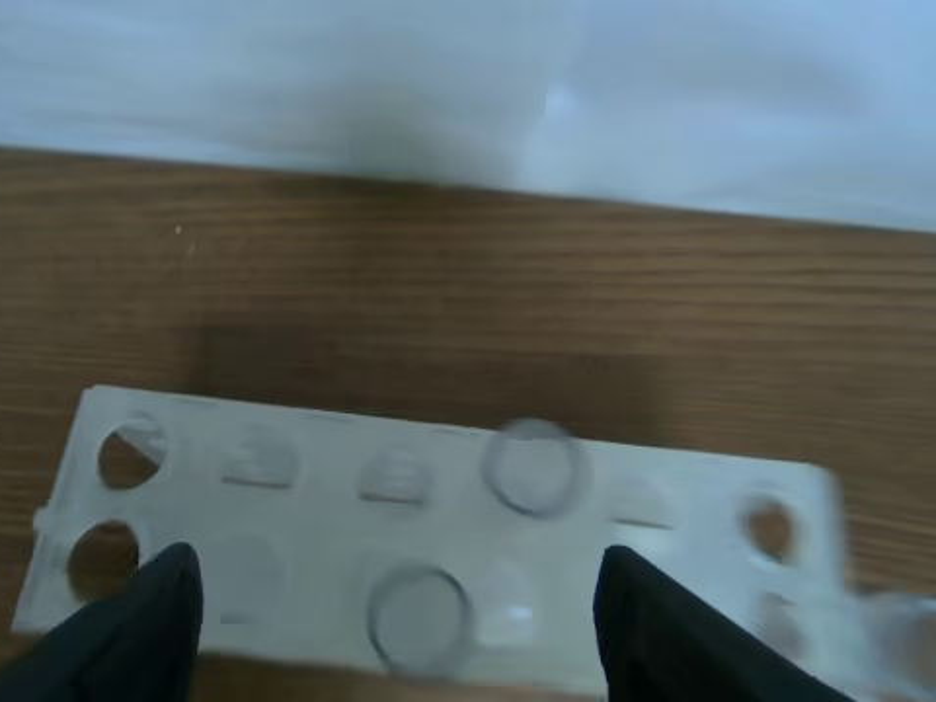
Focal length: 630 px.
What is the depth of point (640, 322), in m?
0.27
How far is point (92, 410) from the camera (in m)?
0.15
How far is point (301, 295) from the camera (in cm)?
26.4
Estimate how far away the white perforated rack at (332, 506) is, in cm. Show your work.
Physical size ≈ 18.3 cm
Edges: (48, 504), (843, 586)
Size in pixels = √((843 − 48)² + (586 − 504)²) = 799 px
Depth = focal length × physical size ÷ size in pixels = 630 × 18.3 ÷ 799 = 14.4 cm
